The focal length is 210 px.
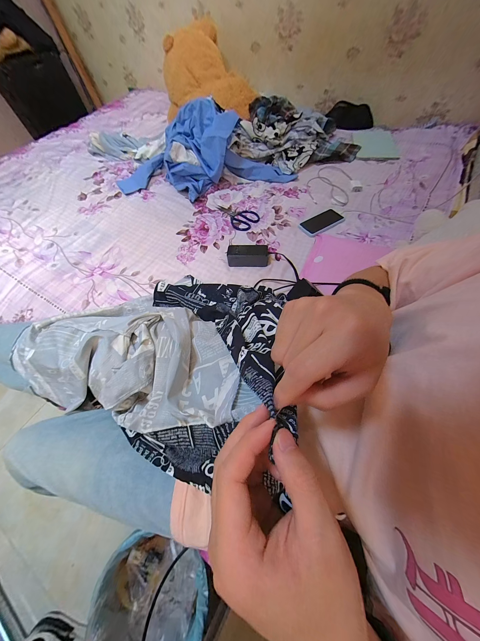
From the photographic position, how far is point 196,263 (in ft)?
2.33

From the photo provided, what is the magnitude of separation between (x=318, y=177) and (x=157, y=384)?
3.447 ft

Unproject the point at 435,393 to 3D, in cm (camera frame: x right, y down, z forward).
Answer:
(17.9, 6.7, 19.3)

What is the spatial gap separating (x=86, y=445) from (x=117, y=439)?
0.06 m

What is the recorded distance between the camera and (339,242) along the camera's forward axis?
0.69 metres

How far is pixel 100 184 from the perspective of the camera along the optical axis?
0.96 meters

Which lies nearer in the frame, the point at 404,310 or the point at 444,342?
the point at 444,342

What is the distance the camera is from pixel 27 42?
125.8 centimetres

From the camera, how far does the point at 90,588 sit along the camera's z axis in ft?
2.16

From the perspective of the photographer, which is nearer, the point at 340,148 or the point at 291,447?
the point at 291,447

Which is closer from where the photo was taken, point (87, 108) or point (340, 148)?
point (340, 148)

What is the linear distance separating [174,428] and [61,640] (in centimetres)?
84.9

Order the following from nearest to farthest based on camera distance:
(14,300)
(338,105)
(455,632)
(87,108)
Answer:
(455,632) → (14,300) → (338,105) → (87,108)

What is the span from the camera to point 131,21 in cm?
121.2

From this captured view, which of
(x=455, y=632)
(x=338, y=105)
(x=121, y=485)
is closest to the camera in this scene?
(x=455, y=632)

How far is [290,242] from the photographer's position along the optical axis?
0.73 m

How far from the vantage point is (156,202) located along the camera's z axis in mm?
879

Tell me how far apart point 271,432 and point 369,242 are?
30.14 inches

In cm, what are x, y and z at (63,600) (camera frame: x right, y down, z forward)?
(-54.6, 86.5, 64.9)

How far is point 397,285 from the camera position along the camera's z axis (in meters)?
0.31

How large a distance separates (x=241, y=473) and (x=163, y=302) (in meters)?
0.56

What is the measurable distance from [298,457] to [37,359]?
571 mm

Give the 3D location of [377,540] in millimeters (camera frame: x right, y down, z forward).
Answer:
(125, 199, 190)
